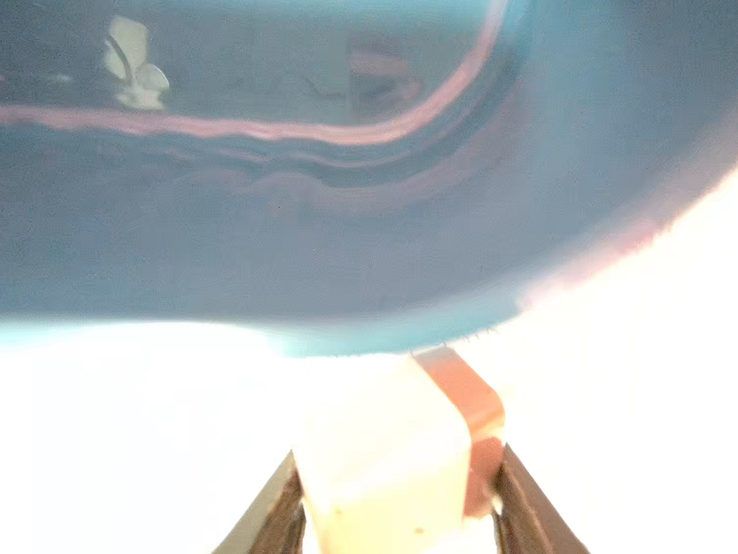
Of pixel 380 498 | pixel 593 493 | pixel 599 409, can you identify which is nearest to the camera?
pixel 380 498

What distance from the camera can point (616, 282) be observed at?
10.1 centimetres

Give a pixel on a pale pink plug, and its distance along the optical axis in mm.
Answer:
(379, 489), 66 mm

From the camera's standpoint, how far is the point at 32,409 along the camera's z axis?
5.00 inches

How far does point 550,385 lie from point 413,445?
78 millimetres

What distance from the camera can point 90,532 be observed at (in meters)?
0.157

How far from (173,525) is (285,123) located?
0.549 ft

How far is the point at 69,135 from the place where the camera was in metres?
0.084

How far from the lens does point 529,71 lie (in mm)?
77

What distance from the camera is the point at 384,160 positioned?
87mm

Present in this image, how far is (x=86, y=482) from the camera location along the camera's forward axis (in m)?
0.143

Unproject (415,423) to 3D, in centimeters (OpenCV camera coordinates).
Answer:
(1.1, 3.0, 7.2)

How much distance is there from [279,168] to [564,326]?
0.102m

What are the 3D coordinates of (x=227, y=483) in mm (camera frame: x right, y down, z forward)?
(-57, 79, 143)

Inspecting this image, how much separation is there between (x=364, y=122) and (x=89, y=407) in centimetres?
13.2

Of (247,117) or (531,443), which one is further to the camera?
(531,443)

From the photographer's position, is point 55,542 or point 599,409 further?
point 55,542

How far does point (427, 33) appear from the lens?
75 millimetres
